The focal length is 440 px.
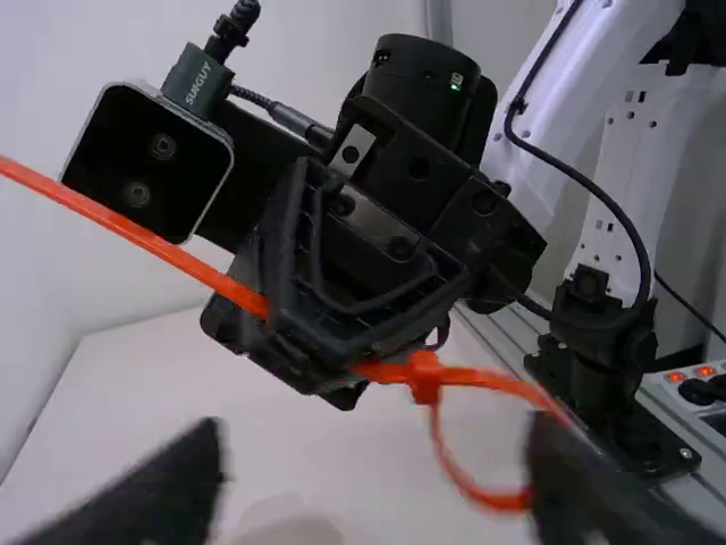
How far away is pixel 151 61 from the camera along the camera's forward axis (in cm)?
72.1

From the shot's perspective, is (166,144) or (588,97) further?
(588,97)

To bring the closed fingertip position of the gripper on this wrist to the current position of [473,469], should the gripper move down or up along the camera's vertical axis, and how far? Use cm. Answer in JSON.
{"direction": "down", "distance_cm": 17.9}

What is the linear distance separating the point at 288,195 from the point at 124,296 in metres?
0.897

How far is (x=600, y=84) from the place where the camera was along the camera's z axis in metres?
0.280

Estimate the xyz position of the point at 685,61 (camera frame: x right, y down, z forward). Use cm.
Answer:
(22.5, -15.5, 31.5)

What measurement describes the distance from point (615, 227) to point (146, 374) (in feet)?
2.339

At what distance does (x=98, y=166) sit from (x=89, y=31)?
0.734 meters

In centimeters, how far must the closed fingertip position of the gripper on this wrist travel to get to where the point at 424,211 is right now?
8.6

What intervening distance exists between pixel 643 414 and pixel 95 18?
0.922 meters

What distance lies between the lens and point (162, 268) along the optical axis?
875 mm

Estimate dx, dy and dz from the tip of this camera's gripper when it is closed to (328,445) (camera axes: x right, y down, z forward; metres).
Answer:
(-0.056, 0.174, 0.452)

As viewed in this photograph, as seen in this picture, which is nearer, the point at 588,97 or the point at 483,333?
the point at 588,97

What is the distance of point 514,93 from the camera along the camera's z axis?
288 mm

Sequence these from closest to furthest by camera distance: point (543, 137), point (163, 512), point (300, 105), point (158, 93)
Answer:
point (163, 512) → point (158, 93) → point (543, 137) → point (300, 105)

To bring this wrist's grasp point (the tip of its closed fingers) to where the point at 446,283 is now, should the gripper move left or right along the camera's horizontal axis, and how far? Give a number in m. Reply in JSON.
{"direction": "right", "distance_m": 0.021}

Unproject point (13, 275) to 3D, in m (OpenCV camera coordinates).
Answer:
(-0.599, -0.003, 0.730)

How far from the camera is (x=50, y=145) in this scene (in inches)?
28.79

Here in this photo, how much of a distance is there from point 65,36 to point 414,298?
32.64 inches

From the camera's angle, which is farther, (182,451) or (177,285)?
(177,285)

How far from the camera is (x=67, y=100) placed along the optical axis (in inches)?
28.01

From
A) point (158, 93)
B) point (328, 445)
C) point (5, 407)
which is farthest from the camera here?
point (5, 407)

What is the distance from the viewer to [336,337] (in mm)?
80

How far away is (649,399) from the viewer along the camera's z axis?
513 mm

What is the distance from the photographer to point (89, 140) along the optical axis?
137 millimetres

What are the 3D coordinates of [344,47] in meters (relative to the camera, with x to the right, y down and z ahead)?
(-0.052, -0.414, 0.793)

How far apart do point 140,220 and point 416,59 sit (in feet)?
0.473
